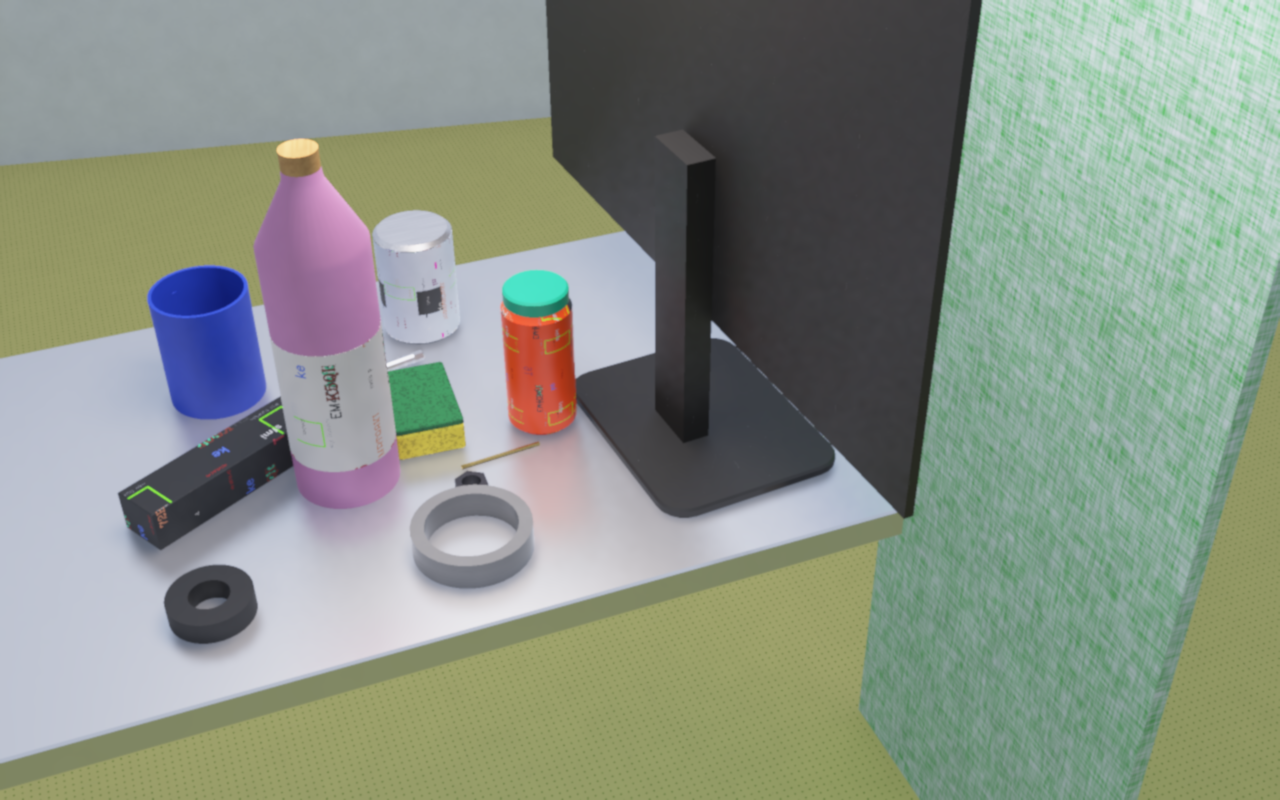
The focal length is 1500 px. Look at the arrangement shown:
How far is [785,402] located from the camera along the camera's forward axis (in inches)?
53.21

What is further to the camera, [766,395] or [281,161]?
[766,395]

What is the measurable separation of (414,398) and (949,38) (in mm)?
638

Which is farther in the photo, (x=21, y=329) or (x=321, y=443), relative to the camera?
(x=21, y=329)

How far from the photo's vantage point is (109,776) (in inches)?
86.46

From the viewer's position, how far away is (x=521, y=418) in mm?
1319

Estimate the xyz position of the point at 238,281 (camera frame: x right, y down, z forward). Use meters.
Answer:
(-0.362, -0.107, 1.349)

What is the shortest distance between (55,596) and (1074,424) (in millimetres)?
1002

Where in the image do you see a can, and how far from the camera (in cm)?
(417, 276), 139.8 cm

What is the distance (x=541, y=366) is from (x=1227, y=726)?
1.473 metres

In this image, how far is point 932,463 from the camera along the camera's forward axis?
1.884m

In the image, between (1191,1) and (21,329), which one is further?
(21,329)

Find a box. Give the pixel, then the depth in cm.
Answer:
[208, 477], 122.6 cm

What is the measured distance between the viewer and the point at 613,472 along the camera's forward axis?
128.9 centimetres

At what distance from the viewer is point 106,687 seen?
109.3 cm

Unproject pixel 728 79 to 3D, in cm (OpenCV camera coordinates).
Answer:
(6.5, -23.6, 110.2)

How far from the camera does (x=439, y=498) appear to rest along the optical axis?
48.23 inches

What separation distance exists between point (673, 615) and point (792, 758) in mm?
344

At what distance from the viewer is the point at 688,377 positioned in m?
1.265
